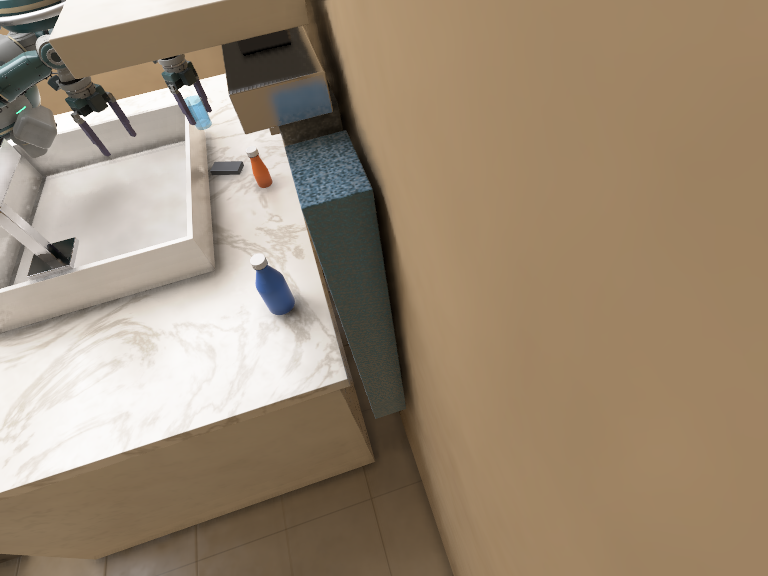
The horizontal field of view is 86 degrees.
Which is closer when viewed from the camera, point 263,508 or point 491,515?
point 491,515

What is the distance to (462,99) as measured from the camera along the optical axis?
0.175m

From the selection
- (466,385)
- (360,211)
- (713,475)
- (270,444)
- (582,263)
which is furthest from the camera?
(270,444)

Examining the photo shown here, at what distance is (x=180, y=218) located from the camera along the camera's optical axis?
124.0 centimetres

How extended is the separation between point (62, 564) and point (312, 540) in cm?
93.4

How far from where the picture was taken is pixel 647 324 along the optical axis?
0.106 meters

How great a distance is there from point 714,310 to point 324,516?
168.2cm

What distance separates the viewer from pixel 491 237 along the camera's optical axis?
0.190 metres

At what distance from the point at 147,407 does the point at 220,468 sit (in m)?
0.369

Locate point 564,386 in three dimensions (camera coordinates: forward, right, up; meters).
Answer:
(0.163, 0.072, -0.039)

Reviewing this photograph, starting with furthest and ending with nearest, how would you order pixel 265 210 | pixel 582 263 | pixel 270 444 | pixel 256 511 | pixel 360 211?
pixel 256 511
pixel 265 210
pixel 270 444
pixel 360 211
pixel 582 263

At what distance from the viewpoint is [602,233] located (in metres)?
0.113

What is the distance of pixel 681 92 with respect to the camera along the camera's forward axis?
0.078 m

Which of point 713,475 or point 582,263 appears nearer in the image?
point 713,475

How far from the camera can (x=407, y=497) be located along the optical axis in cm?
152.2

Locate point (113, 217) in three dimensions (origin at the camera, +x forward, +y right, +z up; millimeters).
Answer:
(1273, -844, 220)

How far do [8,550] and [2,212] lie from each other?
995 millimetres

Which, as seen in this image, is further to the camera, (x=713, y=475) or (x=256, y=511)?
(x=256, y=511)

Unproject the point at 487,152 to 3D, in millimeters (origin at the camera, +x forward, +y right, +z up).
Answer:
(167, 42, 55)

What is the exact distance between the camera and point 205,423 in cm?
86.8

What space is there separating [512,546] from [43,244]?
115.0 centimetres

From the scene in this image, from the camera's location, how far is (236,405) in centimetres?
88.5

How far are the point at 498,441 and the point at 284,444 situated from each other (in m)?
1.015
